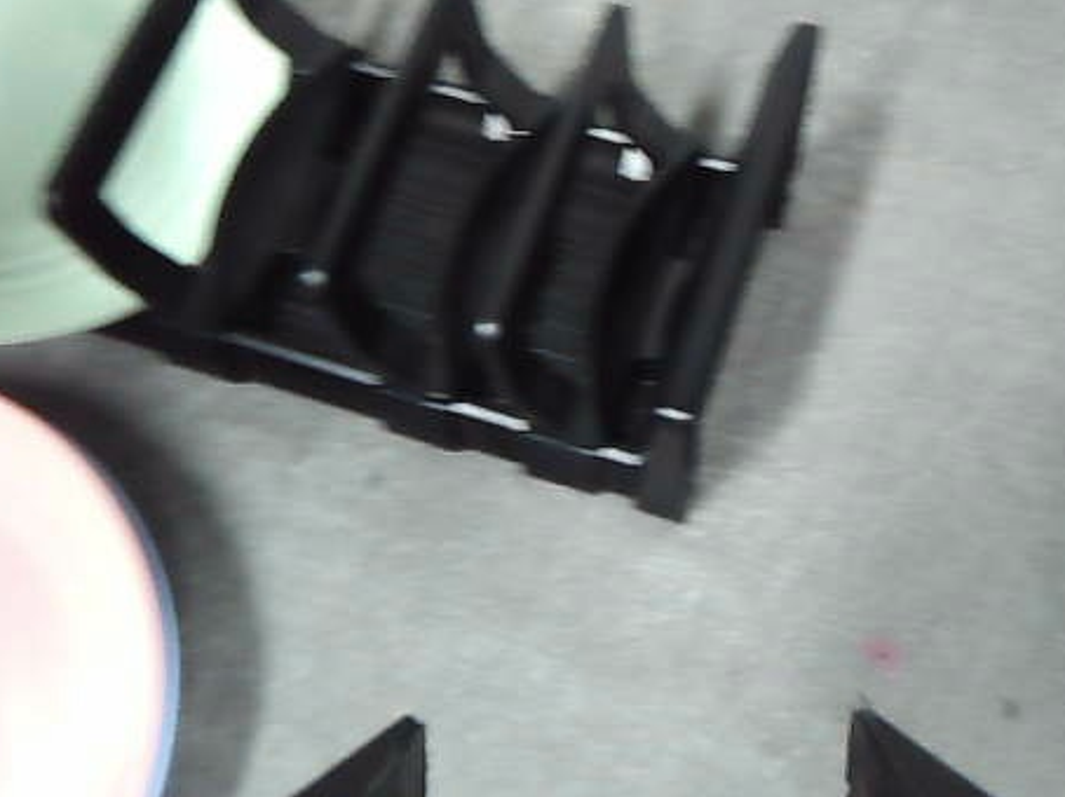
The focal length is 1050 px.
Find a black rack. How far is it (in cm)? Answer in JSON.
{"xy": [573, 287], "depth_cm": 33.2}
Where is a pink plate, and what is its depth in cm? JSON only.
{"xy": [19, 629], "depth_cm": 30.5}
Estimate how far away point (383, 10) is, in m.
0.378
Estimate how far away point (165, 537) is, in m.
0.320
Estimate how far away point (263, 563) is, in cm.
31.6
